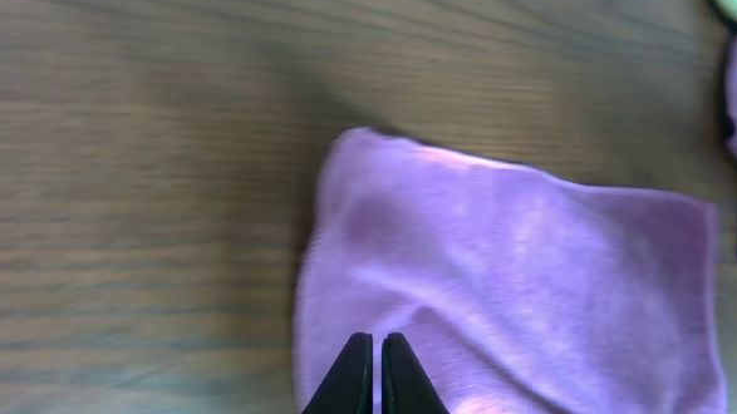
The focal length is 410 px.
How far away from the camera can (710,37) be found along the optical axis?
1.239 feet

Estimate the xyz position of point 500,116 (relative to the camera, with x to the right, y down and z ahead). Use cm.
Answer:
(8.9, -6.2, 27.4)

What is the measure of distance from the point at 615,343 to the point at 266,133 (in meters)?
0.26

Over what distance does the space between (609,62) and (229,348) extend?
1.130 ft

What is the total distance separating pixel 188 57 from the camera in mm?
216

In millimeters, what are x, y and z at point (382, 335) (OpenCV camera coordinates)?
(7, 68, 214)

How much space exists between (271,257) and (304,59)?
0.381 ft

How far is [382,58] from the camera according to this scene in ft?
0.84

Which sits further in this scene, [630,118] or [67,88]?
[630,118]

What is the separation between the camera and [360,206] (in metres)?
0.23

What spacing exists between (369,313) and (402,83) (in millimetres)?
141

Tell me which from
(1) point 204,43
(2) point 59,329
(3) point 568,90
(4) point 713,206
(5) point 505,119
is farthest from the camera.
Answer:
(4) point 713,206

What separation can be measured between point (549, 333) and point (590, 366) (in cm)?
3.8

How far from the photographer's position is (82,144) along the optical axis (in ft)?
0.63

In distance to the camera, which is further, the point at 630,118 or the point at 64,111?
the point at 630,118

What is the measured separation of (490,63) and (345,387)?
26.7 centimetres

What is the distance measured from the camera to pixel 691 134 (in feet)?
1.10

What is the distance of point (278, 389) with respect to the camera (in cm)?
19.4

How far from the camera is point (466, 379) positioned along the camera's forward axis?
0.734ft

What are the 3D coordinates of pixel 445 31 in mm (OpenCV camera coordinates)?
(52, -119, 275)

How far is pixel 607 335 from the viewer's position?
261 millimetres

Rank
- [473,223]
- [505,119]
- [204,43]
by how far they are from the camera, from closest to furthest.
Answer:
[204,43]
[473,223]
[505,119]

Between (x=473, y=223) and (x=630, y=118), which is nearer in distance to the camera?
(x=473, y=223)
